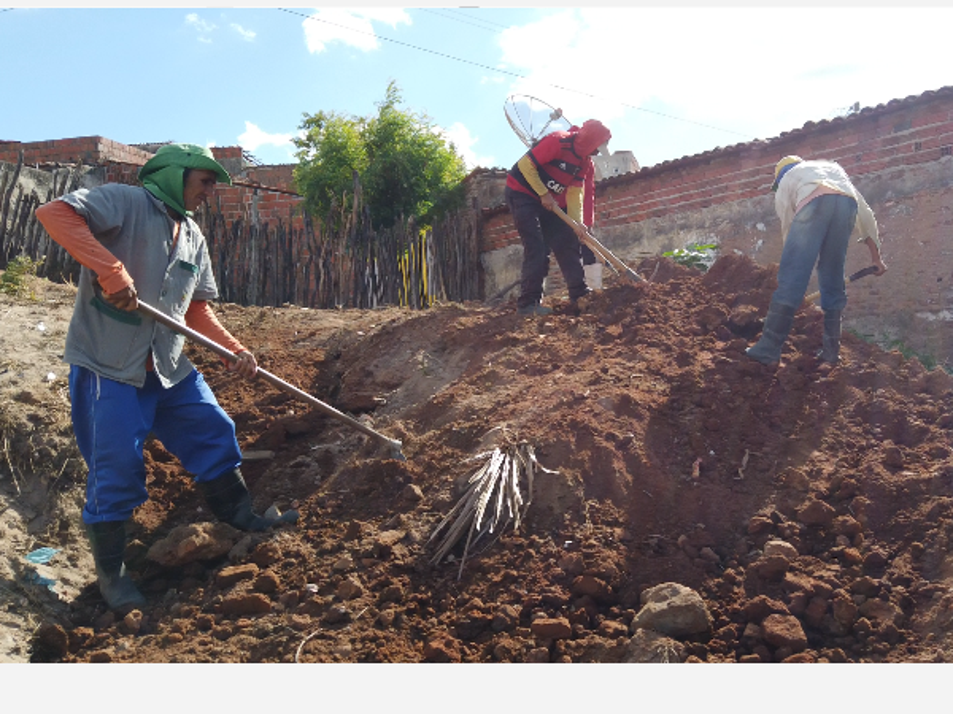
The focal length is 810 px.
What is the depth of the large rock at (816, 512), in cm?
319.7
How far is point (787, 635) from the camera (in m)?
2.574
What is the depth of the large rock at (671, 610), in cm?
263.3
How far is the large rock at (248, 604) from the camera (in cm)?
298.2
